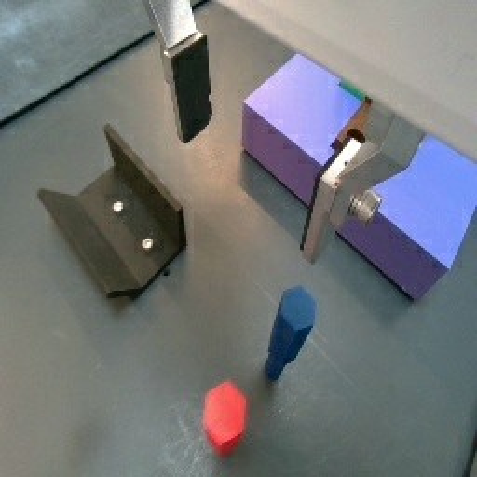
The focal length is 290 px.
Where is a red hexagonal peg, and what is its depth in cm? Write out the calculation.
Location: (226, 408)
Edges: (204, 417), (245, 417)
Size in the image = 245 - 204 = 41 px
Physical size ≈ 2.1 cm
Depth = focal length * physical size / size in the image = 290 * 2.1 / 41 = 14.9 cm
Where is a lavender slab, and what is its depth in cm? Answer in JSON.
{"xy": [291, 122], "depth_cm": 30.8}
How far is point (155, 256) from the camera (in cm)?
29.0
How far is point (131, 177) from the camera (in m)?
0.31
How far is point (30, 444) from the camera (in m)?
0.22
